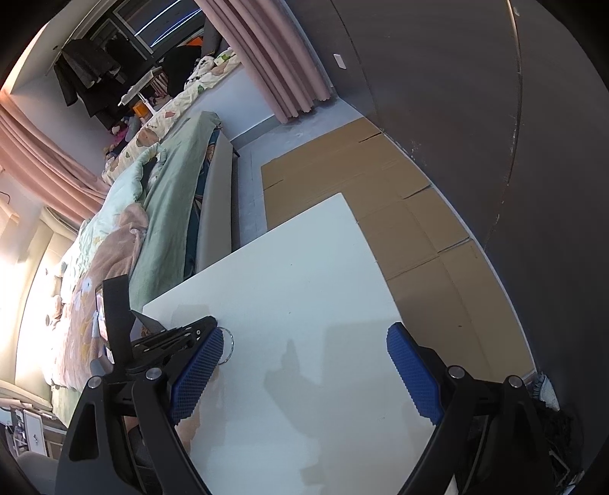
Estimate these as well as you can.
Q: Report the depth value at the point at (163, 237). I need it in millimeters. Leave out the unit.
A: 568
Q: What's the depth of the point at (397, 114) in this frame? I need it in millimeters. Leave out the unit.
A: 714
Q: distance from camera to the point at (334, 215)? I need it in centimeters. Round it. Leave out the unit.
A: 28
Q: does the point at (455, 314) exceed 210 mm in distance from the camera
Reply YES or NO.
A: YES
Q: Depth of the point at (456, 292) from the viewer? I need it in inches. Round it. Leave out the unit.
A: 22
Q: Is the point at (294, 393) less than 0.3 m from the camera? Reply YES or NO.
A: YES
